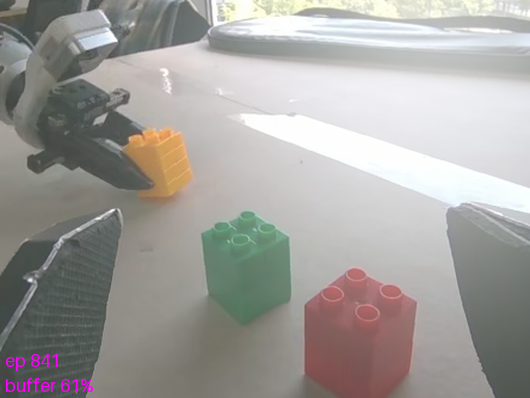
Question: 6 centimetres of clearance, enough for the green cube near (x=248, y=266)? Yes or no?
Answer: Yes.

